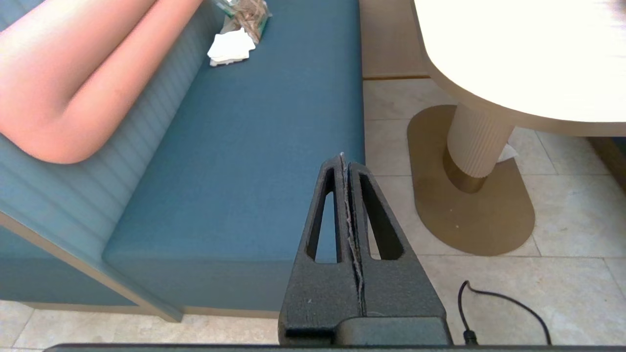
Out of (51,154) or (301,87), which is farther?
(301,87)

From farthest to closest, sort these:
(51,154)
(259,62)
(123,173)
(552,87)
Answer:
(259,62) > (123,173) > (51,154) > (552,87)

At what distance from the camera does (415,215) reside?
1102 millimetres

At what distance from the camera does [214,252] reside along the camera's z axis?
23.31 inches

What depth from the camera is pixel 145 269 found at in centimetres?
66.9

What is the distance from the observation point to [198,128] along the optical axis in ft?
2.72

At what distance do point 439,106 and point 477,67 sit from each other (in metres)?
1.11

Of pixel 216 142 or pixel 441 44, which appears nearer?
pixel 441 44

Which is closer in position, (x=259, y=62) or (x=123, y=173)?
(x=123, y=173)

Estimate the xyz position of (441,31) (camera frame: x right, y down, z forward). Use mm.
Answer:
(184, -214, 448)

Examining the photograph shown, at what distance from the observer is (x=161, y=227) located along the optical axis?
2.109 feet

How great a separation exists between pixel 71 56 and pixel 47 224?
0.30 m

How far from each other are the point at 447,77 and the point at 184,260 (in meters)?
0.54

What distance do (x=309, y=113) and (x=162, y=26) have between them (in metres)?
0.43

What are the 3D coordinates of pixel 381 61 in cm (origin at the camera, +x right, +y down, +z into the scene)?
(34.1, -59.5, 156.5)

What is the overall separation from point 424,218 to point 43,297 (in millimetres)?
1216

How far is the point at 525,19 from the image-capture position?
1.457 feet

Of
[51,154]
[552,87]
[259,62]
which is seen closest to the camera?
[552,87]

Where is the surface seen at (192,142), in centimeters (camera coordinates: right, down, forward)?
(-30.4, -9.7, 79.9)

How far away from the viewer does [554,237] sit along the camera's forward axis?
100.6cm

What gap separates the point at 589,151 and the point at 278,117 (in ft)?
3.99

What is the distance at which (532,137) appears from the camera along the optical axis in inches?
50.18

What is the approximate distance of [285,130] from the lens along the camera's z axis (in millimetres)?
783
